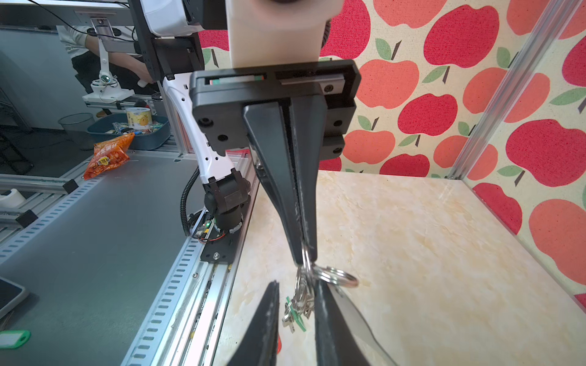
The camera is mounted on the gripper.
### Report the depth value at the spot at (187, 303). (Unit: inches)
14.8 in.

### Report the depth value at the spot at (430, 252). (Unit: inches)
19.4 in.

### Report the depth value at the spot at (452, 136). (Unit: inches)
28.1 in.

### Report the depth value at the spot at (200, 272). (Unit: inches)
16.5 in.

### Report the depth value at the spot at (486, 339). (Unit: inches)
14.3 in.

### Report the depth value at the spot at (309, 200). (Unit: inches)
4.1 in.

### how far away is the spot at (200, 272) from the spot at (486, 339)
(Unit: inches)
21.3 in.

